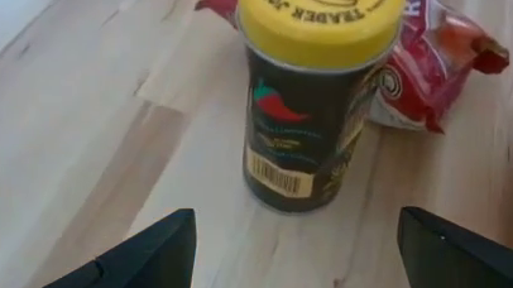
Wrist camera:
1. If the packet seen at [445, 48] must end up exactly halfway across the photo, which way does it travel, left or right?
Left
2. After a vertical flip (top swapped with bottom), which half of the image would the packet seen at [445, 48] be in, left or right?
Right
